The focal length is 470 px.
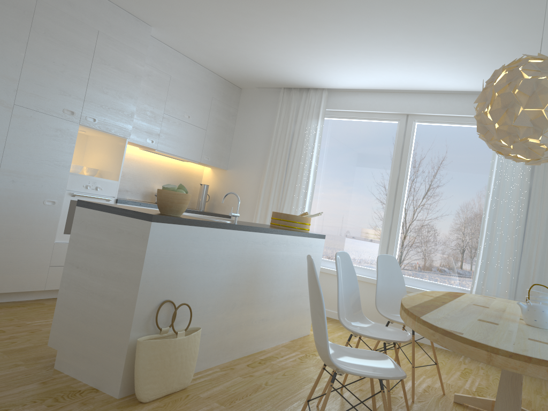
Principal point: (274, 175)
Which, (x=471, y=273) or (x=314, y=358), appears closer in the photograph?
(x=314, y=358)

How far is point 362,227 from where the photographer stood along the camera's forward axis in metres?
5.56

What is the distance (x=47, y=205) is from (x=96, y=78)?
3.89 feet

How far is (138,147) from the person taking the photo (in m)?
5.38

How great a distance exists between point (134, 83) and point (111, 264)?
8.28 ft

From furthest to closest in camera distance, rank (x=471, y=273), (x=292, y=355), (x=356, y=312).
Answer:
1. (x=471, y=273)
2. (x=292, y=355)
3. (x=356, y=312)

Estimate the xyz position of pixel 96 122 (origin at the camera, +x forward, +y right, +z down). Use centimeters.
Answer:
(429, -161, -48)

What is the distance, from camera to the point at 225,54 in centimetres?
521

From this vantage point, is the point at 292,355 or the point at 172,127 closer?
the point at 292,355

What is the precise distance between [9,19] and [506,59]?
13.1 feet

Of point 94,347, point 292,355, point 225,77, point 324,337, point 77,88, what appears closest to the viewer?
point 324,337

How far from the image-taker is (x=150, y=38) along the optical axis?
5.02 meters

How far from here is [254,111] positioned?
6424 millimetres

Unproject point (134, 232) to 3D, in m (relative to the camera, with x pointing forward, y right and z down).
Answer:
(2.53, -0.74, 0.30)

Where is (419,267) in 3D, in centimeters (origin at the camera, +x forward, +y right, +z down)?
(519, 160, 100)

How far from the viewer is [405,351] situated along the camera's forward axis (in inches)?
176

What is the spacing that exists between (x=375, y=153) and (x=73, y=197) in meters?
3.35

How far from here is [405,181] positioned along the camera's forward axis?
17.7 feet

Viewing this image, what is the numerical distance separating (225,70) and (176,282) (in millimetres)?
3652

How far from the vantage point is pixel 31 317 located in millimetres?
3525

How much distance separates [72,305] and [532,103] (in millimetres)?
2725

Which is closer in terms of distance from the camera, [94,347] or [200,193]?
[94,347]

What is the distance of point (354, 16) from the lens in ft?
12.3
